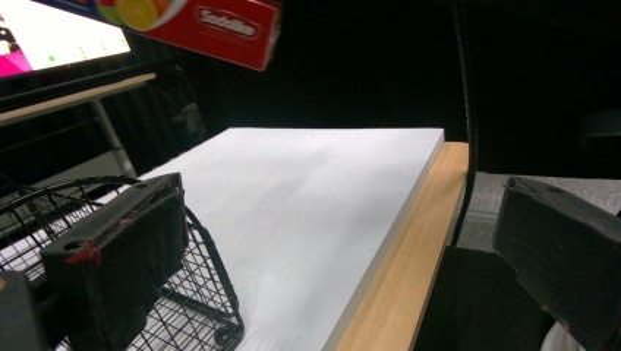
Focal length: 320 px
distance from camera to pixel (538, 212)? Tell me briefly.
Measured from the camera, pixel (538, 212) is 73 mm away.
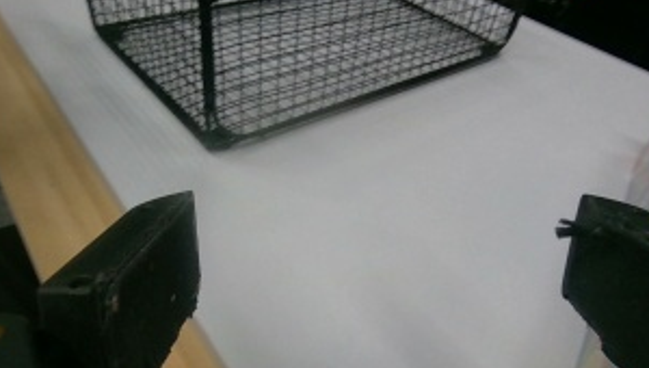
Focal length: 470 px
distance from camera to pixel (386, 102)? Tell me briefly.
Measured from the camera, pixel (386, 102) is 371 mm away.
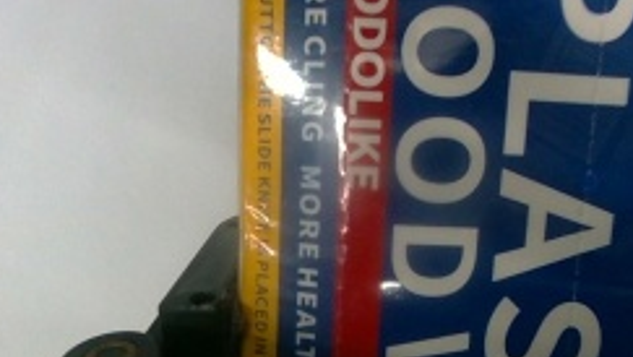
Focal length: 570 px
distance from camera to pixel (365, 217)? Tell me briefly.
Measured from the camera, pixel (365, 217) is 63 mm away.
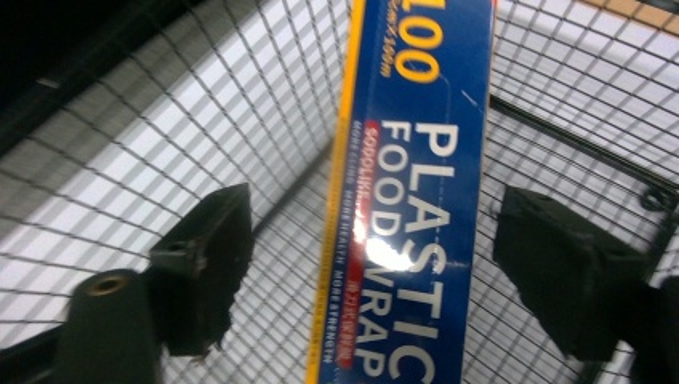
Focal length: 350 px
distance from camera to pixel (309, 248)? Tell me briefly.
Measured from the camera, pixel (309, 248) is 234 mm away.
